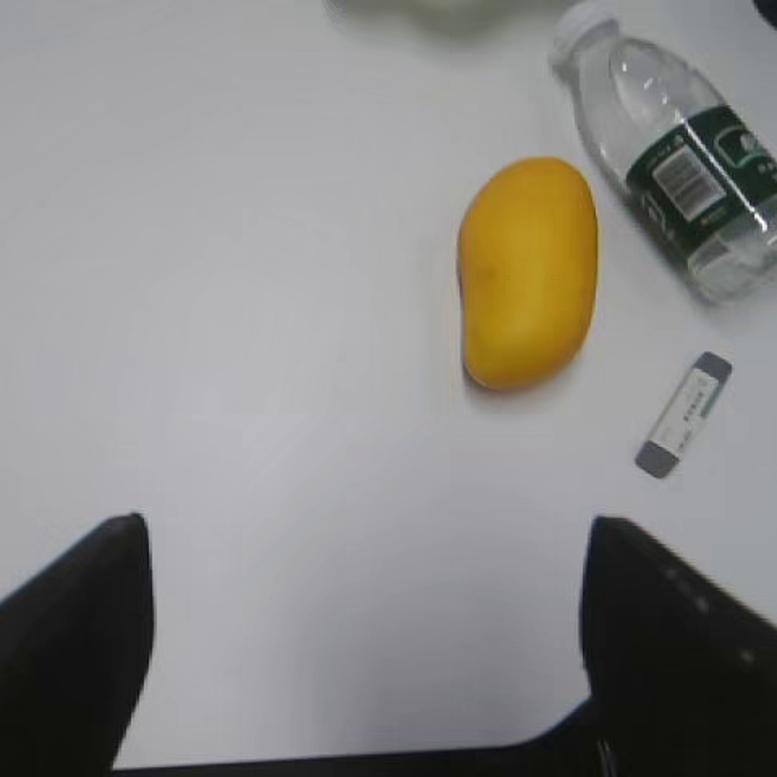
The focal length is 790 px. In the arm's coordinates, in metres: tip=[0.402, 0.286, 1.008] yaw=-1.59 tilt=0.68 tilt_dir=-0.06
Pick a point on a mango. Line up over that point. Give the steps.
Mango: at (530, 272)
Going straight down, the gripper lands at: (334, 607)
Offset right in the picture ≈ 0.083 m
Offset up in the picture ≈ 0.142 m
Picture right, in the arm's axes = (cos(yaw), sin(yaw)) = (cos(-1.59), sin(-1.59)) = (-0.019, -1.000)
Picture up, in the arm's axes = (-sin(yaw), cos(yaw)) = (1.000, -0.019)
Move = offset right × picture right + offset up × picture up = 0.083 × (-0.019, -1.000) + 0.142 × (1.000, -0.019) = (0.140, -0.086) m
Target = tip + move = (0.402, 0.286) + (0.140, -0.086) = (0.542, 0.200) m
Distance to move = √(0.140² + (-0.086)²) = 0.164 m
Lined up before the move (within 0.02 m)? 0.164 ≥ 0.02, so no
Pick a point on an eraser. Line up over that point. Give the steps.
Eraser: at (682, 415)
Going straight down, the gripper lands at: (334, 607)
Offset right in the picture ≈ 0.160 m
Offset up in the picture ≈ 0.087 m
Picture right, in the arm's axes = (cos(yaw), sin(yaw)) = (cos(-1.59), sin(-1.59)) = (-0.019, -1.000)
Picture up, in the arm's axes = (-sin(yaw), cos(yaw)) = (1.000, -0.019)
Move = offset right × picture right + offset up × picture up = 0.160 × (-0.019, -1.000) + 0.087 × (1.000, -0.019) = (0.084, -0.162) m
Target = tip + move = (0.402, 0.286) + (0.084, -0.162) = (0.486, 0.124) m
Distance to move = √(0.084² + (-0.162)²) = 0.182 m
Lined up before the move (within 0.02 m)? 0.182 ≥ 0.02, so no
